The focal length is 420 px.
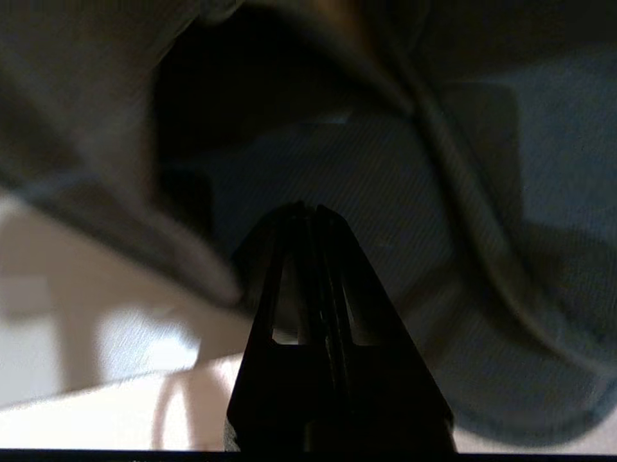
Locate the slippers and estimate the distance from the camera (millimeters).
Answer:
(482,211), 168 millimeters

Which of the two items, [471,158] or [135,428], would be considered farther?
[135,428]

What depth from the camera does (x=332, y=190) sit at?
15.8 centimetres

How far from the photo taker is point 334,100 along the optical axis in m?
0.158

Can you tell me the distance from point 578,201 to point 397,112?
0.265 ft

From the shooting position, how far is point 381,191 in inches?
6.34

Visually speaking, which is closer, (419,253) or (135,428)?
(419,253)

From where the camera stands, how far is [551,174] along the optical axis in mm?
174

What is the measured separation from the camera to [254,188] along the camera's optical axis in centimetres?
15.4

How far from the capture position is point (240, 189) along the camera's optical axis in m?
0.153

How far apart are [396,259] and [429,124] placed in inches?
2.10

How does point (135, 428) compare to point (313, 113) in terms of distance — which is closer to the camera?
point (313, 113)

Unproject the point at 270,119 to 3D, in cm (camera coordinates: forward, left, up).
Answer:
(15.5, 1.5, 4.2)

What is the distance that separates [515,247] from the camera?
6.60 inches

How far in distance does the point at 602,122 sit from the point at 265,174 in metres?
0.134

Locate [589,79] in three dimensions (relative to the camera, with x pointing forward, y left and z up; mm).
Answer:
(167, -108, 59)

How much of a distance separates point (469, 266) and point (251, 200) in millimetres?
92

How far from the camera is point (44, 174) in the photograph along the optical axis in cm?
13.5
